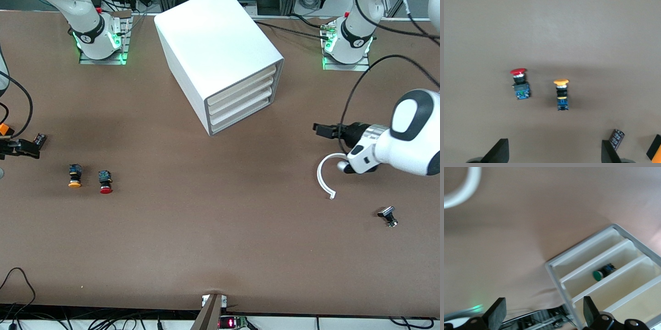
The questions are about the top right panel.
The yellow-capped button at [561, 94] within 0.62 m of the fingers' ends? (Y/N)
Y

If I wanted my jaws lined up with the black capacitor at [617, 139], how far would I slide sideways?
0.157 m to the right

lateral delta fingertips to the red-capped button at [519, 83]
0.111 m to the left

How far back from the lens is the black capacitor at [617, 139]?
0.451 m

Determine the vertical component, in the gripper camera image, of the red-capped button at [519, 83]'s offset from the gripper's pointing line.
0.038 m up

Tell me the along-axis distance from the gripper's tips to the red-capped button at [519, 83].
0.258 m

